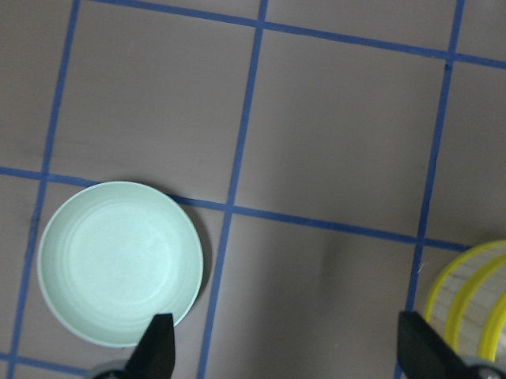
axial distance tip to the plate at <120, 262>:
30.4 cm.
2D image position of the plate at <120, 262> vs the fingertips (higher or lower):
Higher.
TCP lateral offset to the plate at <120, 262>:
Left 18.5 cm.
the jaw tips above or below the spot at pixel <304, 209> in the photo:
Below.
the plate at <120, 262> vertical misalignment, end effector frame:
Down 6.7 cm.
